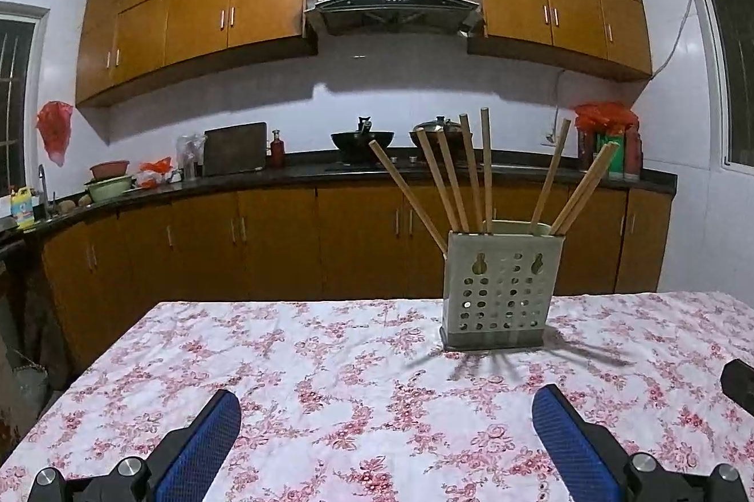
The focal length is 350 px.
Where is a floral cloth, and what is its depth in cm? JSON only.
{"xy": [389, 501], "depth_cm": 22.1}
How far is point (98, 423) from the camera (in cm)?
25.5
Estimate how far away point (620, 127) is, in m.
1.63
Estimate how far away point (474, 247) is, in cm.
36.0
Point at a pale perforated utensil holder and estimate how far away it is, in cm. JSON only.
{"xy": [500, 278], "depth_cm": 38.1}
